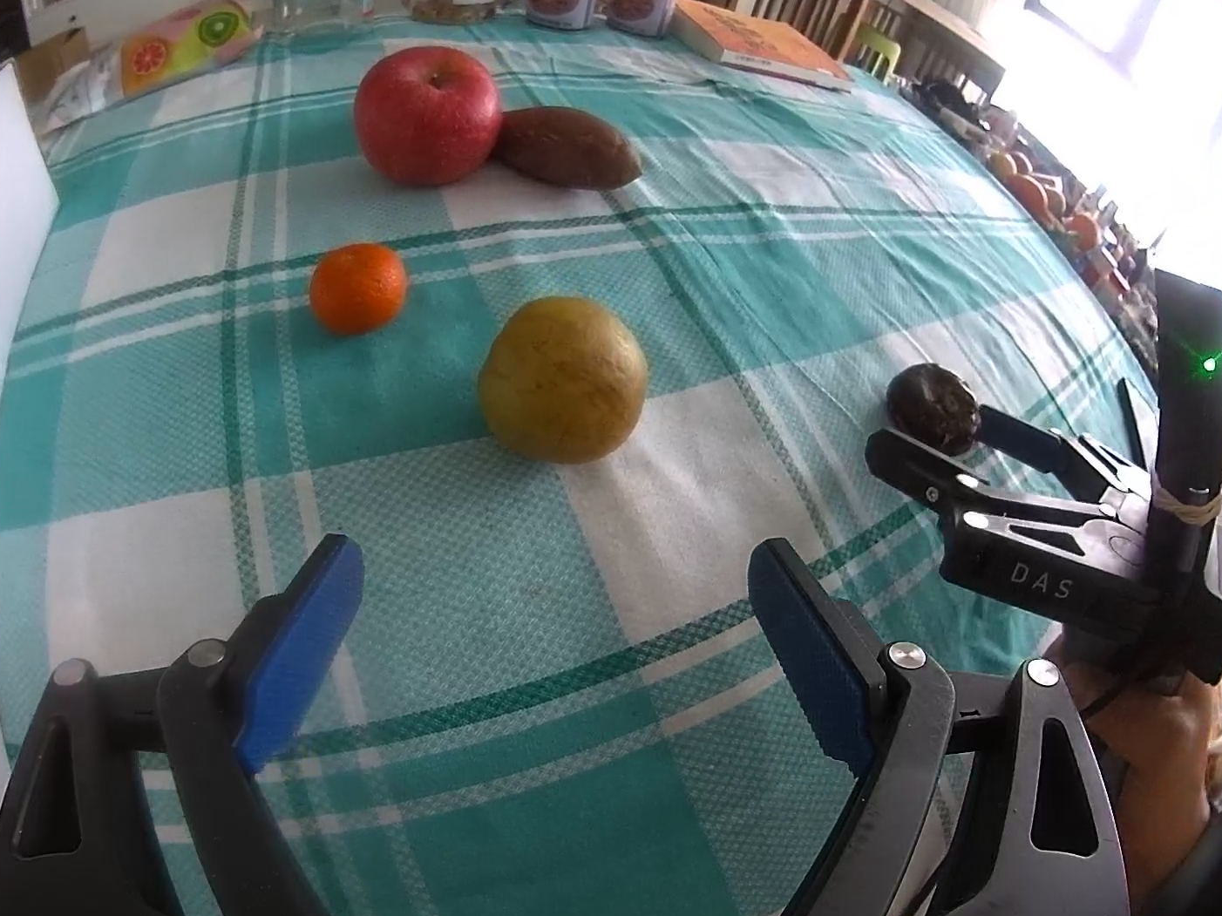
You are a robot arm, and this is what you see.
If objects were handed over in order from the top of the image to the bottom, which of the yellow-green round fruit at pixel (560, 383) or the brown fruit at pixel (566, 146) would be handed over first? the brown fruit
Sweeping the small bright orange tangerine at pixel (357, 288) farther from the yellow-green round fruit at pixel (560, 383): fingers go on which side of the small bright orange tangerine at pixel (357, 288), right or left, in the camera view? right
If the two were slid sideways, each keeping its distance from the camera, until they overlapped in the picture, which of the brown fruit at pixel (566, 146) or the yellow-green round fruit at pixel (560, 383) would be partly hidden? the brown fruit
